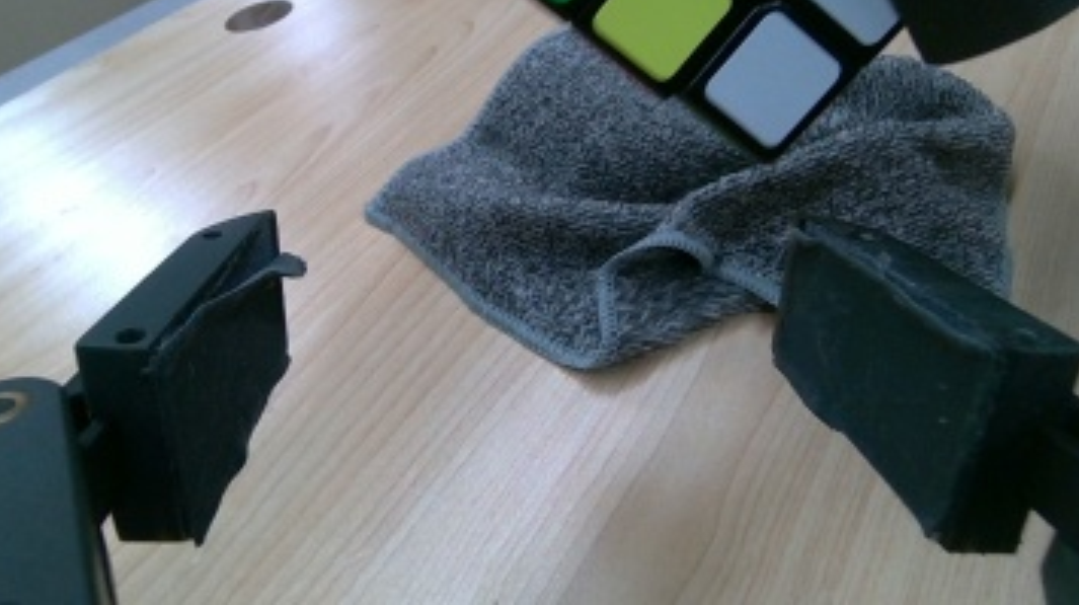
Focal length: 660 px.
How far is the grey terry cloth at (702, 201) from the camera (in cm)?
22.5
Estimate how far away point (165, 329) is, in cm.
7.1
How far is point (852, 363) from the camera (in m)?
0.084
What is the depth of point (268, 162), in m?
0.314
